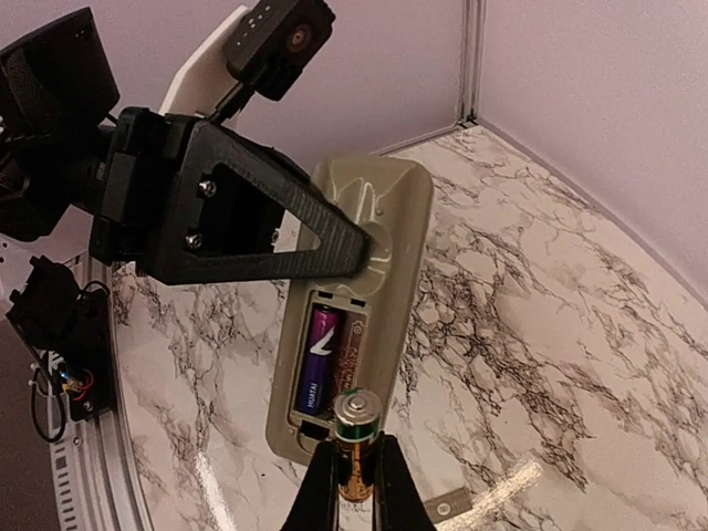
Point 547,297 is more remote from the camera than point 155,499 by 111 millimetres.
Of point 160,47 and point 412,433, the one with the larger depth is point 160,47.
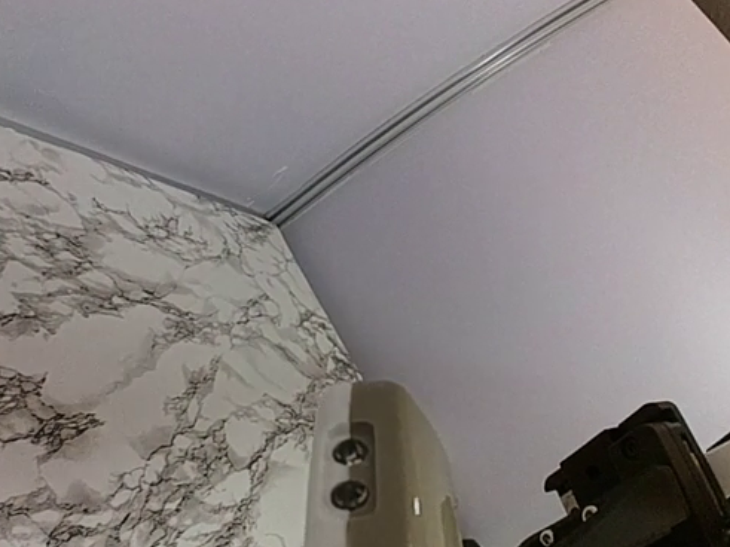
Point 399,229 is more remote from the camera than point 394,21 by 226 millimetres.
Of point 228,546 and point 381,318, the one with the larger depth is point 381,318.
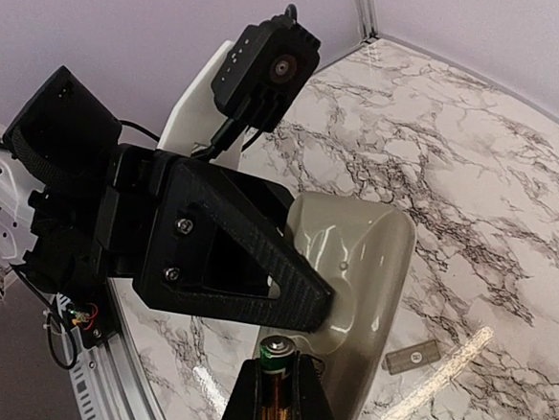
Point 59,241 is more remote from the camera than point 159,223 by 99 millimetres.
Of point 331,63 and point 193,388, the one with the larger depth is point 331,63.
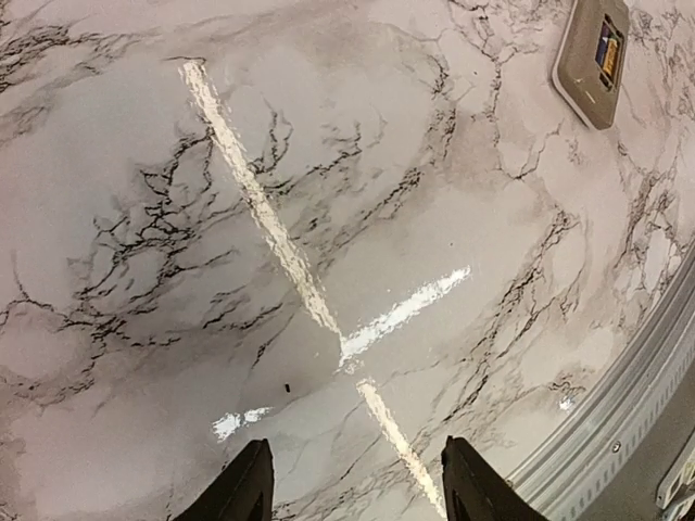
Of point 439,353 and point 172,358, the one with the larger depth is point 439,353.
